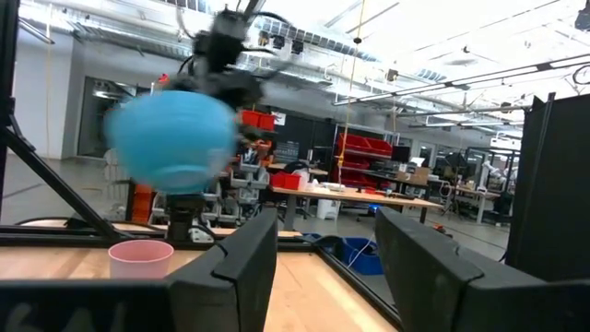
### How distant is the cup at (140, 263) from the gripper fingertips?
34.7 cm

